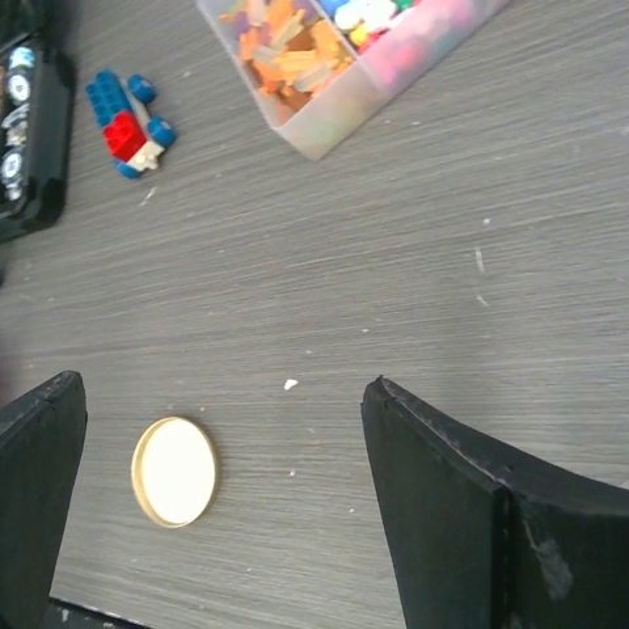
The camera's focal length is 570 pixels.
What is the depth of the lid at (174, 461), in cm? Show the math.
Physical span ≈ 8.6 cm
Endpoints: (174, 417), (174, 527)
Apparent span = 527 - 417 = 110 px
Distance = focal length × physical span / apparent span = 570 × 8.6 / 110 = 44.6 cm
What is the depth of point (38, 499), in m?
0.114
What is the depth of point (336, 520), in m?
0.376
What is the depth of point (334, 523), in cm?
37.7
